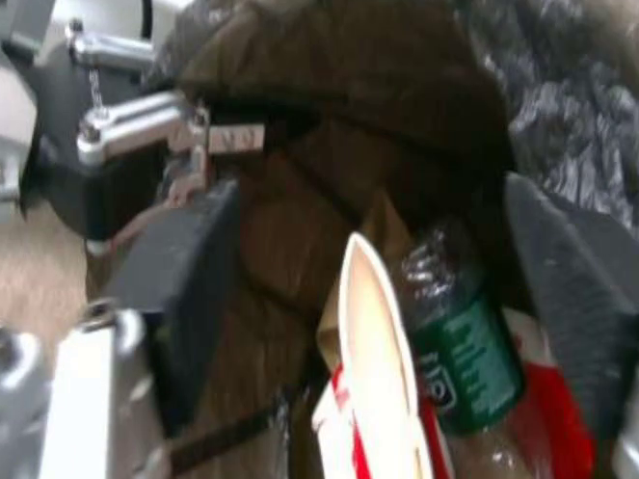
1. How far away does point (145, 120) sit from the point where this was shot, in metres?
That's 0.242 metres.
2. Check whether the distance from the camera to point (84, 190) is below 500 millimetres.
yes
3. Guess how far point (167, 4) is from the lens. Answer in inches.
I'd say 13.8 inches.
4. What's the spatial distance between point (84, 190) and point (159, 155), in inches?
Around 1.6 inches, point to point.
